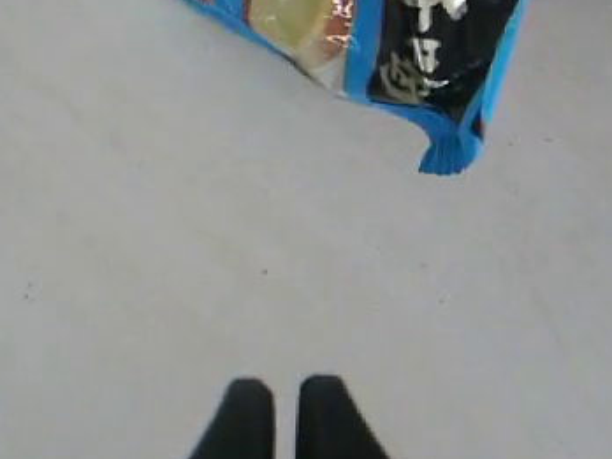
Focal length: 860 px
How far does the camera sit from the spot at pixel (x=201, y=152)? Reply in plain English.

The distance from the camera to the spot at pixel (x=201, y=152) comes out to 316 mm.

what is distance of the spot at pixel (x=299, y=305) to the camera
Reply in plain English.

Relative to the camera, the spot at pixel (x=299, y=305) sits at a depth of 311 mm.

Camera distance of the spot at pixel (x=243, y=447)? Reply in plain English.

The range from the camera to the spot at pixel (x=243, y=447) is 95 mm.

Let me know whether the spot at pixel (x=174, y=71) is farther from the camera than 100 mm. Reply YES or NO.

YES

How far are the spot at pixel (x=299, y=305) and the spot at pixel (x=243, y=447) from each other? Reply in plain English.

The actual distance between the spot at pixel (x=299, y=305) and the spot at pixel (x=243, y=447) is close to 216 mm.

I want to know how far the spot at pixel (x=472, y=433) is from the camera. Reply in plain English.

The spot at pixel (x=472, y=433) has a depth from the camera of 302 mm.

